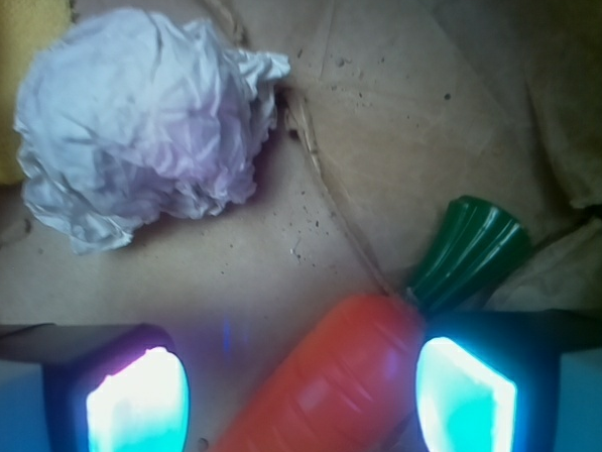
**Which of point (x=367, y=398) or point (x=406, y=139) is the shorter distance from the camera? Answer in a sentence.**
For point (x=367, y=398) versus point (x=406, y=139), closer to the camera is point (x=367, y=398).

**Compute the depth of point (x=277, y=173) in camera coordinates. [cm] Answer in a sentence.**
Relative to the camera, point (x=277, y=173) sits at a depth of 9.5 centimeters.

**What's the z-distance of point (x=240, y=35) from the camera? [cm] Answer in a sentence.**
Point (x=240, y=35) sits 9.5 centimeters from the camera.

**Give me the range from the camera to point (x=4, y=203). [cm] Answer in a sentence.**
From the viewpoint of this photo, point (x=4, y=203) is 9.1 centimeters away.

**Depth of point (x=402, y=106) from the viewer? [cm] Answer in a sentence.**
The range from the camera to point (x=402, y=106) is 9.5 centimeters.

**how far away is point (x=518, y=101) from the camera in this shot
[cm] Answer in a sentence.**
Point (x=518, y=101) appears at a camera distance of 9.3 centimeters.

